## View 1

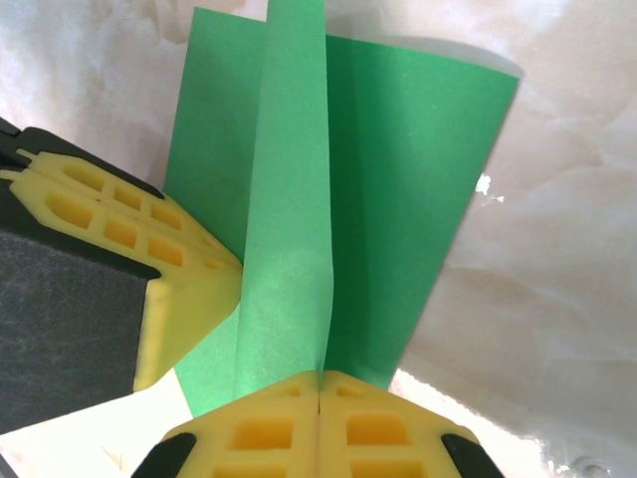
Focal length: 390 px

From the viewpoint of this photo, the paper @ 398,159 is 9.3 centimeters away.
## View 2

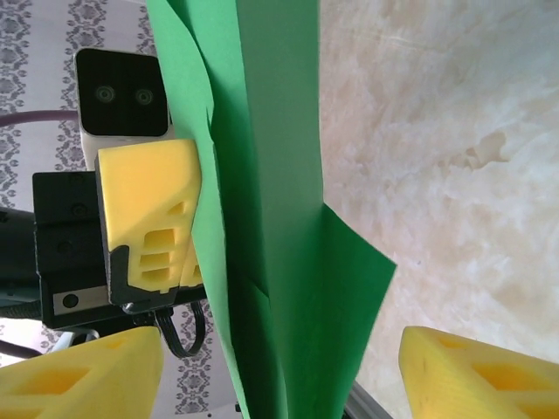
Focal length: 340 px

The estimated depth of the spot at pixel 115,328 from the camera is 16.1 centimeters.
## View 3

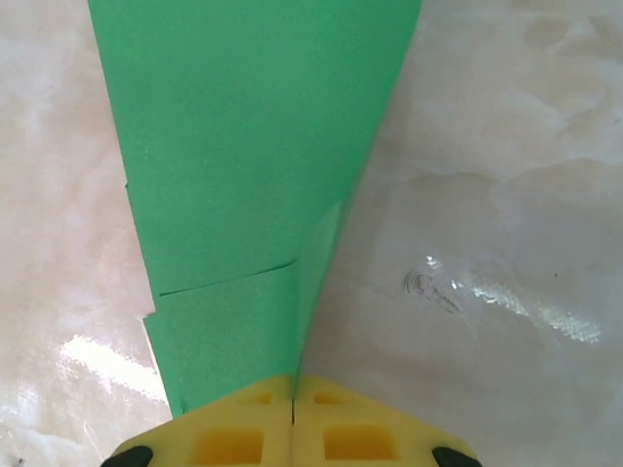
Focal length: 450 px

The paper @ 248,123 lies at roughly 11.3 centimeters from the camera.
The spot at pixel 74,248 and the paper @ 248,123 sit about 6.0 centimeters from each other.
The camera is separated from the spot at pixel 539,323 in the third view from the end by 8.4 centimeters.
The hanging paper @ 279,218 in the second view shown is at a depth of 8.6 centimeters.
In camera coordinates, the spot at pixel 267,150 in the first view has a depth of 10.4 centimeters.
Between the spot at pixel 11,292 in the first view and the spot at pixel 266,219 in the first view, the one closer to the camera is the spot at pixel 11,292 in the first view.
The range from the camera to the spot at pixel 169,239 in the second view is 10.6 centimeters.
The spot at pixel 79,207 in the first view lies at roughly 8.9 centimeters from the camera.
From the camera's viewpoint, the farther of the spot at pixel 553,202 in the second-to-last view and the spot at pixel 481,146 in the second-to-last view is the spot at pixel 481,146 in the second-to-last view.
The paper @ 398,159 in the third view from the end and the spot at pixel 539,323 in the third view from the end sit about 4.8 centimeters from each other.
